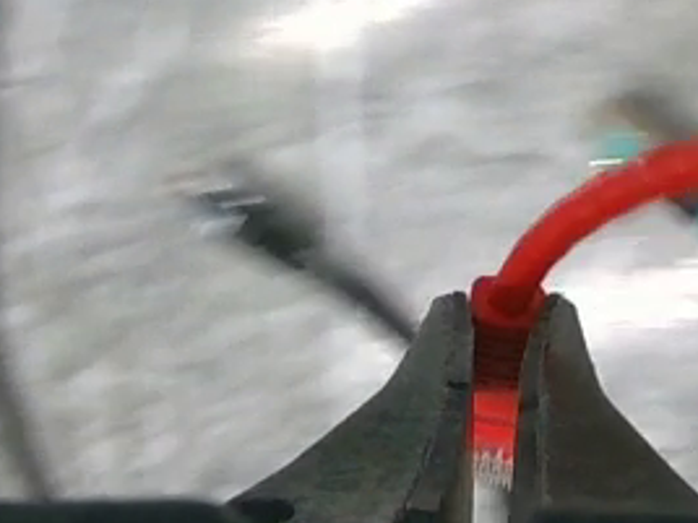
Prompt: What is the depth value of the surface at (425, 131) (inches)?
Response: 11.1 inches

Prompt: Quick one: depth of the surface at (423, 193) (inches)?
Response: 11.4 inches

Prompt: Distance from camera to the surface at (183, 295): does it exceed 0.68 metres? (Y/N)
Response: N

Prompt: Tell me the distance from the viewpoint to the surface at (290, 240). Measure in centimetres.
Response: 31.5 centimetres

